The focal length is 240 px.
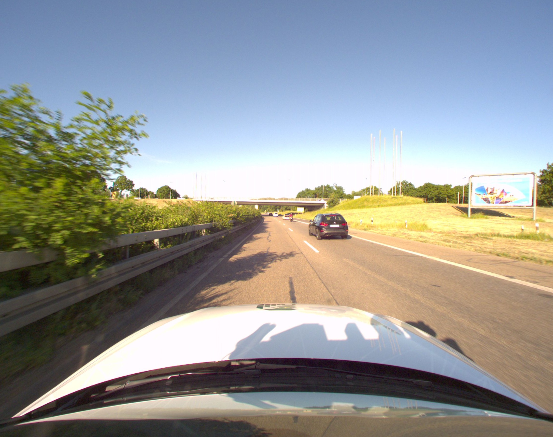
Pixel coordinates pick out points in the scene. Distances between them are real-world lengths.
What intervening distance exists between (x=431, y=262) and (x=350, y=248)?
3314 mm

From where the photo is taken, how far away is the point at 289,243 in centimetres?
1220

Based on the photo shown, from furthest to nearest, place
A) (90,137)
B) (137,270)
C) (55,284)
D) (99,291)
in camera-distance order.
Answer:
(137,270) > (99,291) > (90,137) > (55,284)

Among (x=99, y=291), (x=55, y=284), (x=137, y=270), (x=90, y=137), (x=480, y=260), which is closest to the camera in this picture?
(x=55, y=284)

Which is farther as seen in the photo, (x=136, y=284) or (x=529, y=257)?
(x=529, y=257)

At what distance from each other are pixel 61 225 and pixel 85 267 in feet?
2.25

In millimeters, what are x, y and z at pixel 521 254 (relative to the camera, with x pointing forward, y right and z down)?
(7901, 7952, 1147)

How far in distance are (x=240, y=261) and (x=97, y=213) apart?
16.9 feet

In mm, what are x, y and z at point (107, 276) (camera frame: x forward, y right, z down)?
(3388, -2416, 824)

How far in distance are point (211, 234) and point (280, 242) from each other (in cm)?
440

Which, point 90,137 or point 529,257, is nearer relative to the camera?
point 90,137

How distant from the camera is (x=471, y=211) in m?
44.2

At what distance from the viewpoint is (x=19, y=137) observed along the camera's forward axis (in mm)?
2861

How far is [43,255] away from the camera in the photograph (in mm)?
2763

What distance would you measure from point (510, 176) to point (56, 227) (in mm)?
58007

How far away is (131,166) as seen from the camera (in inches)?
128

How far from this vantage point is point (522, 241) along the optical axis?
13835 millimetres

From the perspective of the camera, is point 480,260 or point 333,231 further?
point 333,231

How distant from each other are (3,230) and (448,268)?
8.59 metres

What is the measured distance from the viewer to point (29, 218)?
2.74m

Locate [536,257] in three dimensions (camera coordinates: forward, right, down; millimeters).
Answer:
(7423, 7938, 1173)

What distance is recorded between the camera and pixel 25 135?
2711 mm

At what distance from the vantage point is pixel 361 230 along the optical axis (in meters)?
21.2
